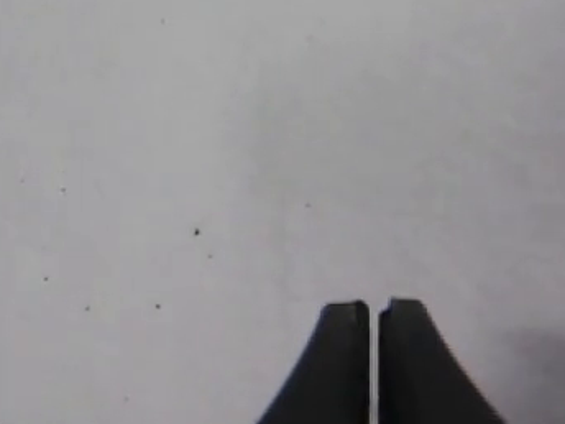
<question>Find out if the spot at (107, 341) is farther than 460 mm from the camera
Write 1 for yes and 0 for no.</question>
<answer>0</answer>
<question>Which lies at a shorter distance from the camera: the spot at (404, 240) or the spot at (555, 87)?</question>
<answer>spot at (555, 87)</answer>
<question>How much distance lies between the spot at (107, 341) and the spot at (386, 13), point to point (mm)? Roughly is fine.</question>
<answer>123</answer>
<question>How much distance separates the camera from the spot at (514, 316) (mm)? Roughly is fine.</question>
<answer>145</answer>
